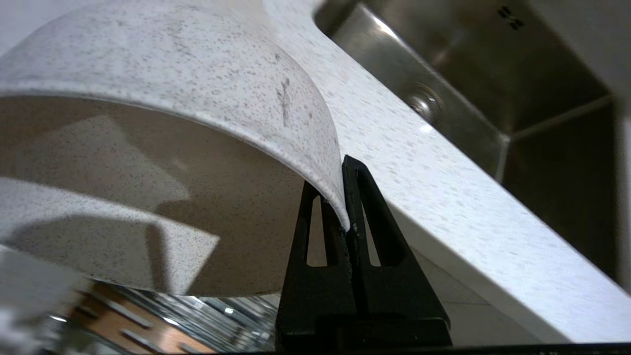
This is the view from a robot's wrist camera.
1. Estimate depth: pixel column 366, row 113. Measure in meters.
~0.292 m
